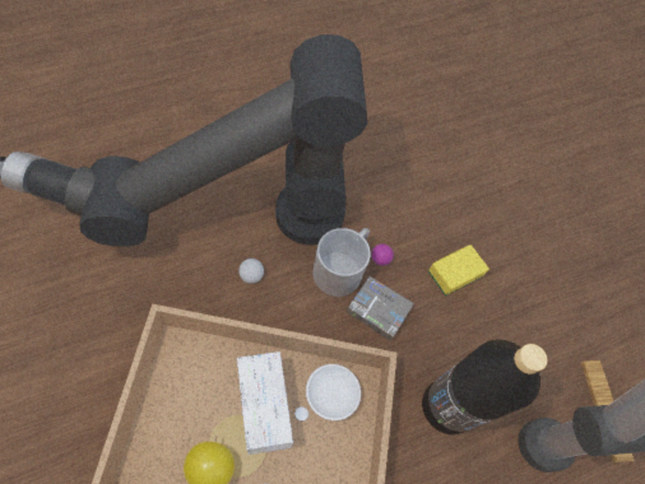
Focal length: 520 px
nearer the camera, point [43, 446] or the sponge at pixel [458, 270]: point [43, 446]
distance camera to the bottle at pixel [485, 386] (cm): 65.5
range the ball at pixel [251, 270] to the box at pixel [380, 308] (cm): 23.5
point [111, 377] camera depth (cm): 84.5
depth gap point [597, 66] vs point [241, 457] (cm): 48.3
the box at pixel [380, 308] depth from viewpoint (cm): 92.1
